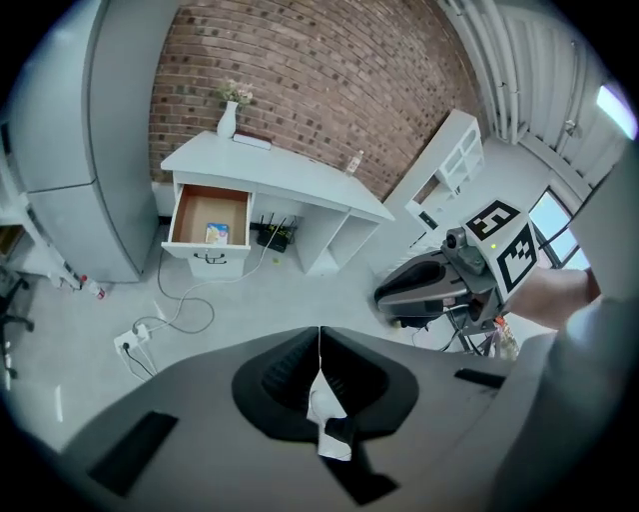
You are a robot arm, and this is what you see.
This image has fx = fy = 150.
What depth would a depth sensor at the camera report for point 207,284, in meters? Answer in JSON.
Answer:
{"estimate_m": 0.89}
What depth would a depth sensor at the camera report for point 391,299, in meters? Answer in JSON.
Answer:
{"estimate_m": 0.17}
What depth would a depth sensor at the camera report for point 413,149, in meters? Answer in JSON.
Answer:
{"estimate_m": 1.36}
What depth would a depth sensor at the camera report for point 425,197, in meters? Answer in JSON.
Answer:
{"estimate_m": 2.02}
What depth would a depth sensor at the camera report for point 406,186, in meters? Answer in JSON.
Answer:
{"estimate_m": 1.54}
